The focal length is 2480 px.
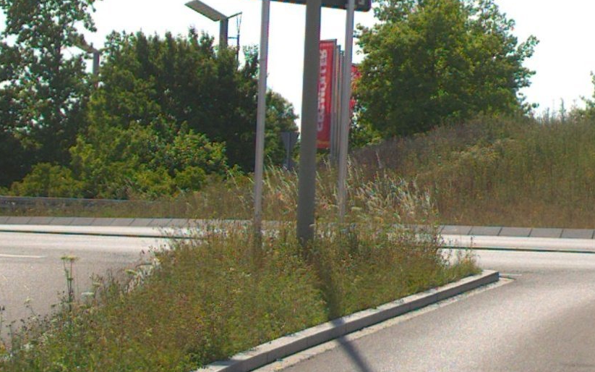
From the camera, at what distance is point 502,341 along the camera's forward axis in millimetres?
17260

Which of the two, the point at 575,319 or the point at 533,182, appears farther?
the point at 533,182

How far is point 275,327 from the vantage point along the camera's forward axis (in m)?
15.7

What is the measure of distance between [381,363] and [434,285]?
559 centimetres

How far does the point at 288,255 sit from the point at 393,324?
1.47 m

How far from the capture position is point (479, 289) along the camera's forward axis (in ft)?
71.9

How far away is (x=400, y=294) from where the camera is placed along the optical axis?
19255 mm

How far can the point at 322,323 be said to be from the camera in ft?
55.8

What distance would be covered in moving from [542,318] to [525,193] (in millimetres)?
28271

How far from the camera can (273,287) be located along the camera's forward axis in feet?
58.7

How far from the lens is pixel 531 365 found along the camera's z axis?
50.7 ft

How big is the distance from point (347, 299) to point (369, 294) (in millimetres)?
260

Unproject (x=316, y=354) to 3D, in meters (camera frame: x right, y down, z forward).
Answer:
(0.12, 1.08, 15.88)

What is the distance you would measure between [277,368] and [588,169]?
111 feet

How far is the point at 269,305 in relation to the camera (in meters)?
16.8

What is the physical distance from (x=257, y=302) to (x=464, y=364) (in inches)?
96.8

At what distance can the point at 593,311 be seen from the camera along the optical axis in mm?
20298

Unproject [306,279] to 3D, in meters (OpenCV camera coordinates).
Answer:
(0.06, 0.66, 17.72)

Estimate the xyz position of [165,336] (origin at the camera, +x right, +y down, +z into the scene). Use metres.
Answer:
(-0.72, 0.81, 13.58)

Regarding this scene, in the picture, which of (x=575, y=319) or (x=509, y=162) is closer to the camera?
(x=575, y=319)
